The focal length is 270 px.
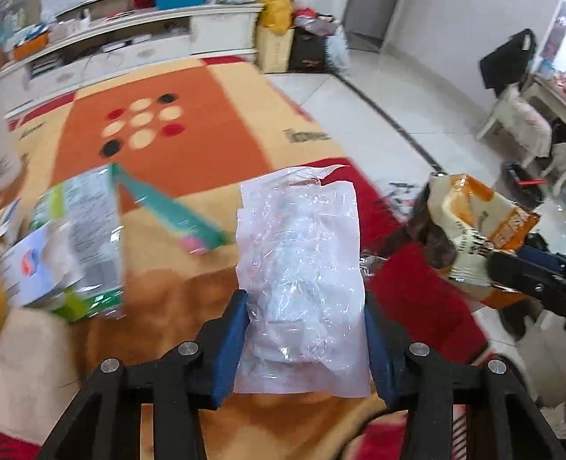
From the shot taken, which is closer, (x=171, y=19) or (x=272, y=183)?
(x=272, y=183)

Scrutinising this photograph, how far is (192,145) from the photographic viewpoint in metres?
0.287

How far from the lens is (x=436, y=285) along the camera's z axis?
21.9 centimetres

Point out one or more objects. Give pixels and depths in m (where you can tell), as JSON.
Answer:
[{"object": "green-edged packet", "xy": [85, 235], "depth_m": 0.170}, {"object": "clear plastic bag", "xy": [302, 271]}, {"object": "teal strip", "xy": [174, 213], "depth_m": 0.208}]

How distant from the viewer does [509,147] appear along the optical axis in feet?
5.791

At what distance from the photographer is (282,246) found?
0.120m

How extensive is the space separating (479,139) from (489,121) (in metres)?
0.180

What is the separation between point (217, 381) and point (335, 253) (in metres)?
0.074

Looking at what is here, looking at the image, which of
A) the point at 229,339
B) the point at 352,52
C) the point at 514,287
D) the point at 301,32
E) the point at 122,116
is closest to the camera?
the point at 229,339

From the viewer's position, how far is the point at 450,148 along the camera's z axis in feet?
4.696

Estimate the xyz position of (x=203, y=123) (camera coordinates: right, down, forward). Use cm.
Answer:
(-10.2, -13.3, 31.7)

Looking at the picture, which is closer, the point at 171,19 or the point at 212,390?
the point at 212,390

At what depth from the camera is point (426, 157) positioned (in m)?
1.287

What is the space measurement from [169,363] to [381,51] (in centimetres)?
369.5

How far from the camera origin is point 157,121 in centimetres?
31.2

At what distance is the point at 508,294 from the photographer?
132mm

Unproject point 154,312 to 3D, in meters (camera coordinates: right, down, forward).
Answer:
(-0.094, 0.059, 0.177)

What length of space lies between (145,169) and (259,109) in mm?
182
